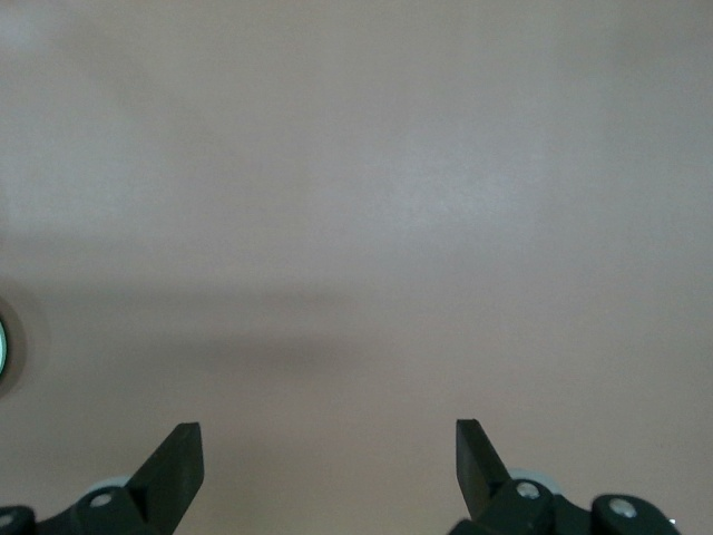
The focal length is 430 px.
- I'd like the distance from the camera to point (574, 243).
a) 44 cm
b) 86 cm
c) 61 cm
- c
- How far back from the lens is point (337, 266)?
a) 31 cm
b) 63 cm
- b
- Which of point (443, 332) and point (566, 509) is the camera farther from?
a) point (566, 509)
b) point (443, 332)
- b
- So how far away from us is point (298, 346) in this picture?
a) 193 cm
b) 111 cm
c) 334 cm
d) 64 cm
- d
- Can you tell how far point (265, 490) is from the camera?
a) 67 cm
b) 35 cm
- a
